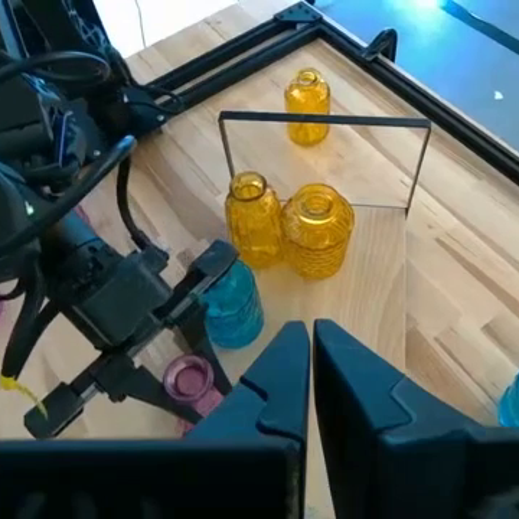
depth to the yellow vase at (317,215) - 434 mm.
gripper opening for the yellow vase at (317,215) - 65 mm.
